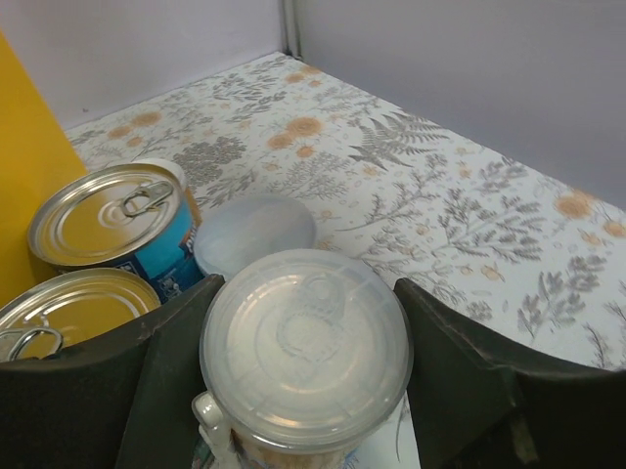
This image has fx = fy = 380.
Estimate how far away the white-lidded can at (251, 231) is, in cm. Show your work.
Actual size ≈ 7.5 cm
Edges: (194, 254), (308, 209)
Size in pixels = √((308 - 194)² + (254 - 209)²) = 123 px
Distance from the camera = focal length · actual size / size in pixels = 380 · 7.5 / 123 = 23.2 cm
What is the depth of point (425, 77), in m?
0.51
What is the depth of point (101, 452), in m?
0.07
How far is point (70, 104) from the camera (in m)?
0.53
